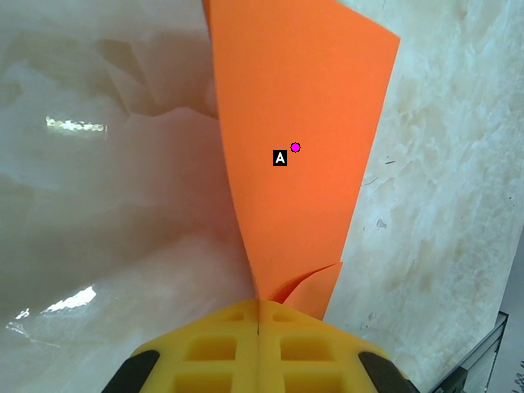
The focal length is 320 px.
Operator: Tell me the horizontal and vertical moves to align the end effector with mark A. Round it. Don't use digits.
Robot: two centimetres right and three centimetres up
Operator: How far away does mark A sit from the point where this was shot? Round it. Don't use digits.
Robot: fourteen centimetres
